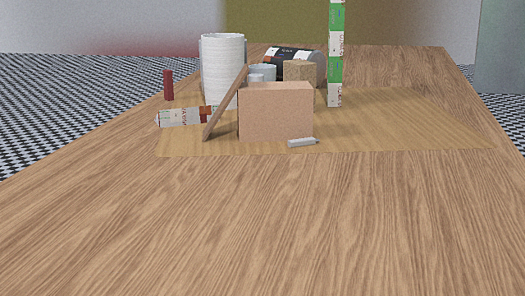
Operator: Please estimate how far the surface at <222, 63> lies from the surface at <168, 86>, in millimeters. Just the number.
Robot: 136
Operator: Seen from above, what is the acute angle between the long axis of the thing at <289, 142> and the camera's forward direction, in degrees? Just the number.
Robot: 67
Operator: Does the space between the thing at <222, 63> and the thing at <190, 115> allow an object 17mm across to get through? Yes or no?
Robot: Yes.
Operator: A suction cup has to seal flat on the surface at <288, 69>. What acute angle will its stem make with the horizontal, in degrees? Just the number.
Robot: 0
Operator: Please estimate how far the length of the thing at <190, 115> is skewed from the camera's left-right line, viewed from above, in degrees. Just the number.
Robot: 22
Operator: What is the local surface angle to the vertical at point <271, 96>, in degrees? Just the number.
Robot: 0
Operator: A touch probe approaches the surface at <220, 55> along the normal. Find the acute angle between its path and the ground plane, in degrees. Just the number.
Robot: 0
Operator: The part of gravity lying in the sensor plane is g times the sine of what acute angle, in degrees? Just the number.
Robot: 72
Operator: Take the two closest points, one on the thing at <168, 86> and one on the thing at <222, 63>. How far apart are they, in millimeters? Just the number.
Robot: 68
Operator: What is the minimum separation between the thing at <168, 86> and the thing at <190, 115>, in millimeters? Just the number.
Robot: 118
